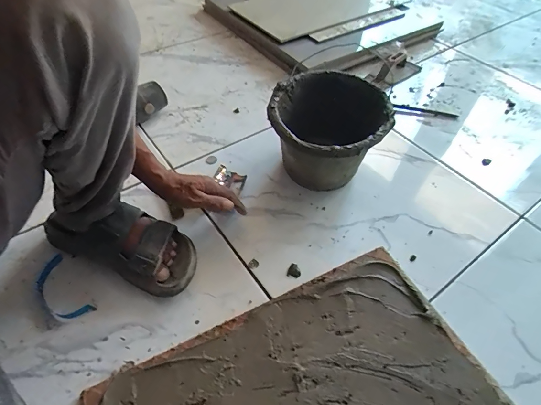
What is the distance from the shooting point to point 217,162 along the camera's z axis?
28.21 inches

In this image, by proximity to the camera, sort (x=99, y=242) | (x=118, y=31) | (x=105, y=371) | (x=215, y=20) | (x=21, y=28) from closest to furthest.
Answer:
(x=21, y=28)
(x=118, y=31)
(x=105, y=371)
(x=99, y=242)
(x=215, y=20)

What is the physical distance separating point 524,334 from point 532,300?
0.222 feet

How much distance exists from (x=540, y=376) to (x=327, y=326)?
0.999ft

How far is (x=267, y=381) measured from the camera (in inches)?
17.13

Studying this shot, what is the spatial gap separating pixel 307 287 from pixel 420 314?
175mm

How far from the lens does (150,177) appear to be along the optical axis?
498 millimetres

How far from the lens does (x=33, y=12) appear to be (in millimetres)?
195

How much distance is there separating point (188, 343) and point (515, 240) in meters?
0.60

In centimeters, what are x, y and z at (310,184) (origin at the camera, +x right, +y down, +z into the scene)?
(8.0, -3.7, 65.4)

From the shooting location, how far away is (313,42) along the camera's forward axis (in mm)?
945

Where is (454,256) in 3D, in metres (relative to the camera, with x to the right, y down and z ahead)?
(0.321, 0.095, 0.570)

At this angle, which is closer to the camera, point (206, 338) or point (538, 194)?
point (206, 338)

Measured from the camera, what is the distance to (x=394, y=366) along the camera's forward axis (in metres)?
0.45

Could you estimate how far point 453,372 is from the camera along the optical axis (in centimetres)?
45.0

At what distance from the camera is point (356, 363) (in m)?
0.45

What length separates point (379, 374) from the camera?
0.44m

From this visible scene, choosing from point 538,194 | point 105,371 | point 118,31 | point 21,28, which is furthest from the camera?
point 538,194

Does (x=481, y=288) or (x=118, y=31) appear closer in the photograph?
(x=118, y=31)

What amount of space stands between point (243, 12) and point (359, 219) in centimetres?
80.7

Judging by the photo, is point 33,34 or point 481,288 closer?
point 33,34

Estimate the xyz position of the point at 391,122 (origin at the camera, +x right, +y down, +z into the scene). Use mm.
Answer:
(205, -137, 553)

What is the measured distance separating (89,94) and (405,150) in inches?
27.09
